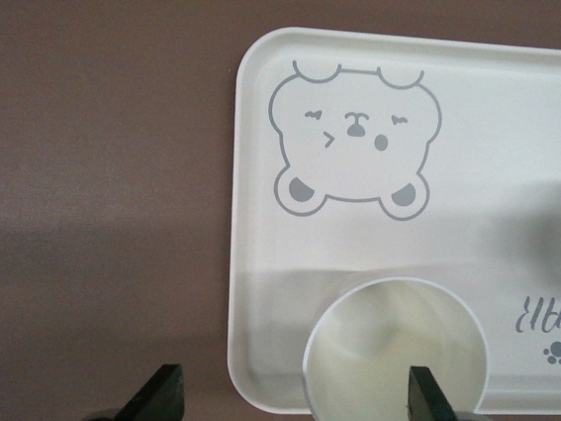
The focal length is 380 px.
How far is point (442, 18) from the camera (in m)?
0.231
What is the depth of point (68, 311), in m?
0.226
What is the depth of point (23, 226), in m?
0.222
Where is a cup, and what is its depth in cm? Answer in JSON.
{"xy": [392, 324], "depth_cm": 23.5}
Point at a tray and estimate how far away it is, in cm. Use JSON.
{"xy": [451, 163], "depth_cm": 23.4}
